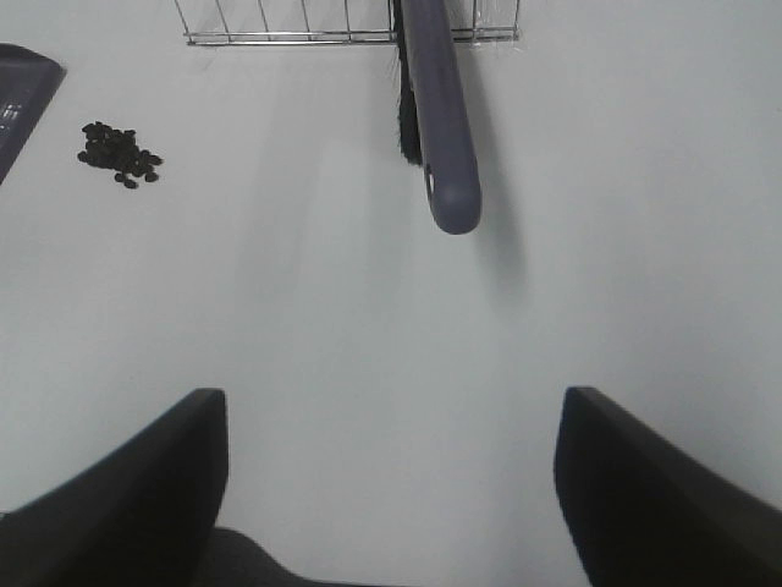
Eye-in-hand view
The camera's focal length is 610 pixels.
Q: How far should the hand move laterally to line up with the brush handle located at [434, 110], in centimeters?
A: 2.8 centimeters to the right.
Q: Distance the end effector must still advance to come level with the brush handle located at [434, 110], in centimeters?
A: 24.0 centimeters.
